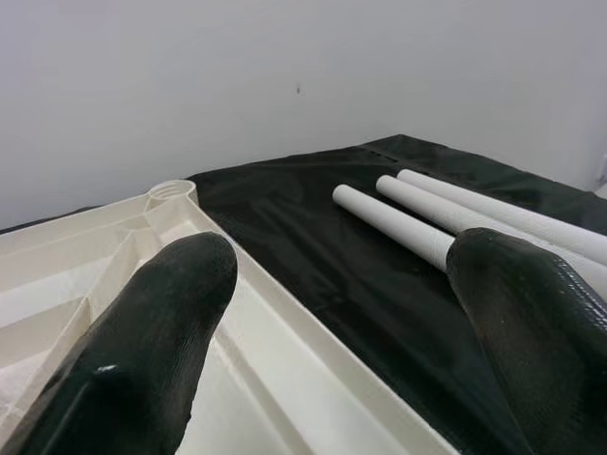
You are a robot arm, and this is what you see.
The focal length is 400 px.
Is the spot at x=158, y=258 or the spot at x=497, y=111 the nearer one? Reply in plain English.
=> In this photo, of the spot at x=158, y=258 and the spot at x=497, y=111, the one closer to the camera is the spot at x=158, y=258.
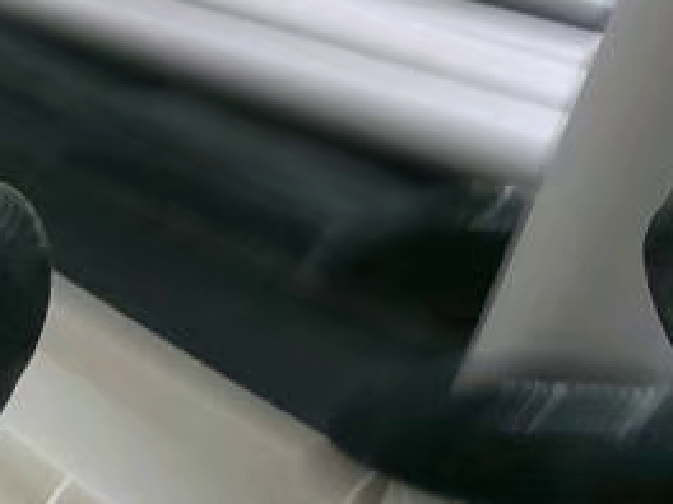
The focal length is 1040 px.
Is the spot at x=184, y=500 or the spot at x=284, y=103 the nearer one? Reply in plain English.
=> In this photo, of the spot at x=184, y=500 and the spot at x=284, y=103, the one closer to the camera is the spot at x=184, y=500.
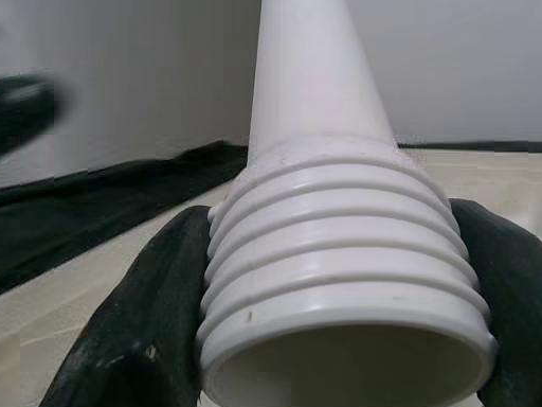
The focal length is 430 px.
Is the spot at x=245, y=308 or the spot at x=328, y=99 the nearer one? Reply in plain English.
=> In this photo, of the spot at x=245, y=308 and the spot at x=328, y=99, the one closer to the camera is the spot at x=245, y=308.
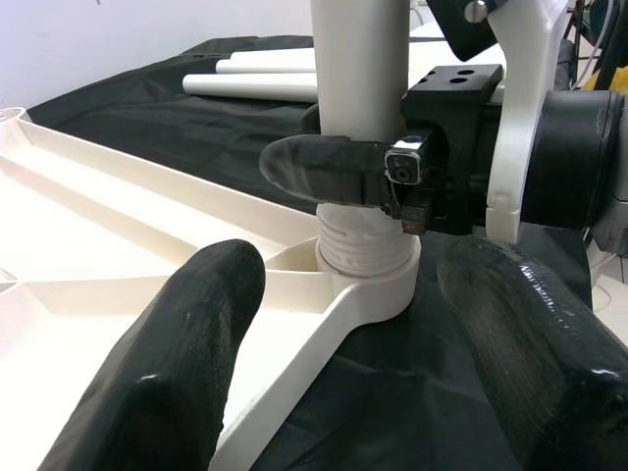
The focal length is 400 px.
Is the spot at x=430, y=168 or the spot at x=33, y=413 the nearer one? Reply in plain English.
=> In this photo, of the spot at x=430, y=168 and the spot at x=33, y=413, the one closer to the camera is the spot at x=430, y=168.
